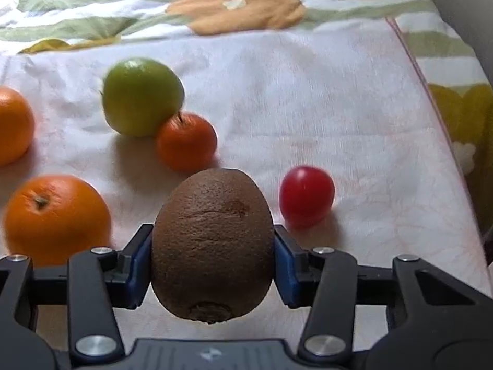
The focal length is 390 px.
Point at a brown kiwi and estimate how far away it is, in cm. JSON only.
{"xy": [212, 242], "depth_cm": 11.5}
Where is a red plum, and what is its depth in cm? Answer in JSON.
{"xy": [306, 195], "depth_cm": 19.5}
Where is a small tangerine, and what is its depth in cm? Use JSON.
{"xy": [186, 141], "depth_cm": 22.7}
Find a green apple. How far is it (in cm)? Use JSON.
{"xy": [143, 96], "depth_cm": 23.7}
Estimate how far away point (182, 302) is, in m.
0.113
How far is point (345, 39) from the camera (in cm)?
33.1
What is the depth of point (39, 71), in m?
0.331
